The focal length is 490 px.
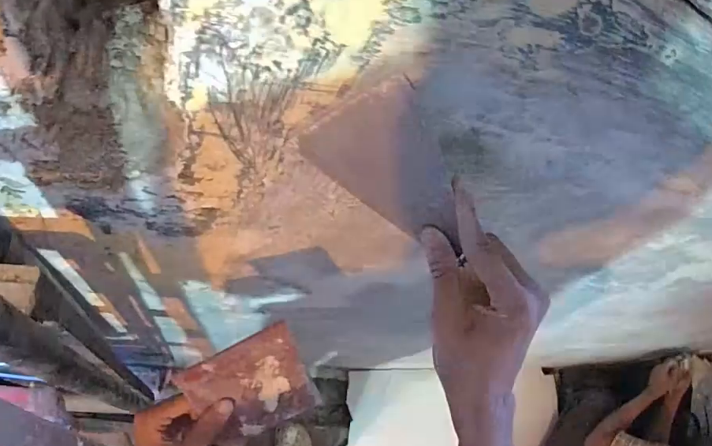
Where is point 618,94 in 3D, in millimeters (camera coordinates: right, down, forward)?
(173, -86, 273)

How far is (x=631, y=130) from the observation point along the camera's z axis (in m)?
0.313

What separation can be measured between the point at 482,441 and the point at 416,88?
0.780 feet

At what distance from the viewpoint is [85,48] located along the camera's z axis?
0.261 m

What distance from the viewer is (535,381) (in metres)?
1.545

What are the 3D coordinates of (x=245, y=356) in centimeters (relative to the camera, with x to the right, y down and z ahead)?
(-8.8, 10.7, 37.3)

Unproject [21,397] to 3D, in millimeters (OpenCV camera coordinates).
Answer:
(-291, 150, 331)

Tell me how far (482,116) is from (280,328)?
225mm

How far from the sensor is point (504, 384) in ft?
1.001

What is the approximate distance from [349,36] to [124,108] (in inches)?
6.41

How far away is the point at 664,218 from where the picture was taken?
45.5 centimetres

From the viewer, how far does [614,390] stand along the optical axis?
5.895 ft

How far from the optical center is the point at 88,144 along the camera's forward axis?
309 mm

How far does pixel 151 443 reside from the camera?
355 mm

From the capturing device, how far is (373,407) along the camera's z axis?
152.0 cm
